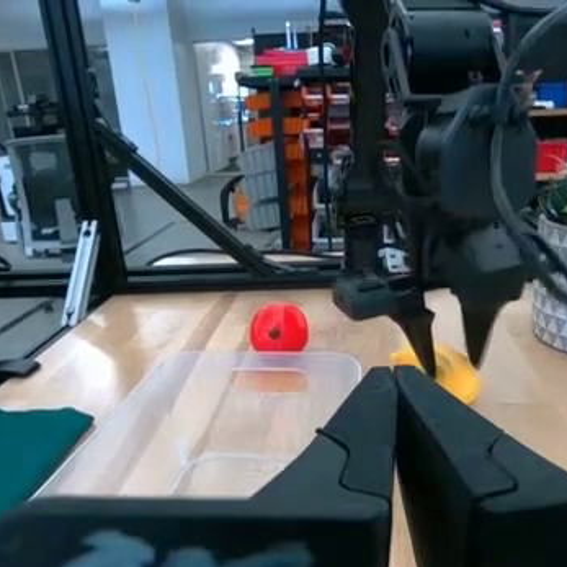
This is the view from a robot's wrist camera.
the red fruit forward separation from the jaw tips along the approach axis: 39cm
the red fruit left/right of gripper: left
